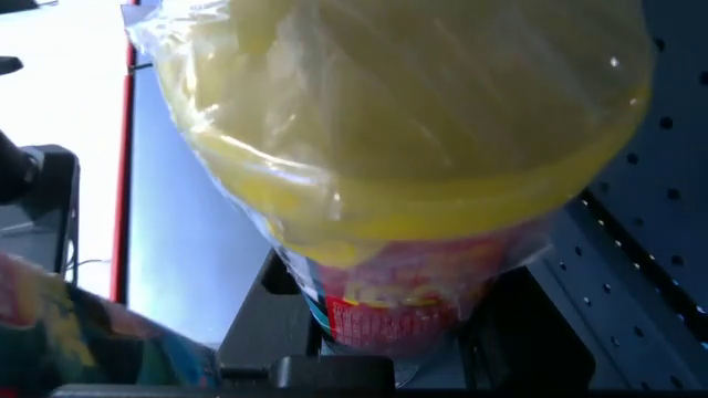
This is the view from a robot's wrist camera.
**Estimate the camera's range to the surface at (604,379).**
The surface at (604,379) lies at roughly 22.6cm from the camera.

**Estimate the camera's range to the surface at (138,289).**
The surface at (138,289) lies at roughly 27.8cm from the camera.

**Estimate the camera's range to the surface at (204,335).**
The surface at (204,335) lies at roughly 25.4cm from the camera.

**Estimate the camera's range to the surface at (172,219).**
The surface at (172,219) lies at roughly 30.9cm from the camera.

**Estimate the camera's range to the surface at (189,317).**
The surface at (189,317) lies at roughly 26.2cm from the camera.

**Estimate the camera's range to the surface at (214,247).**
The surface at (214,247) lies at roughly 29.1cm from the camera.

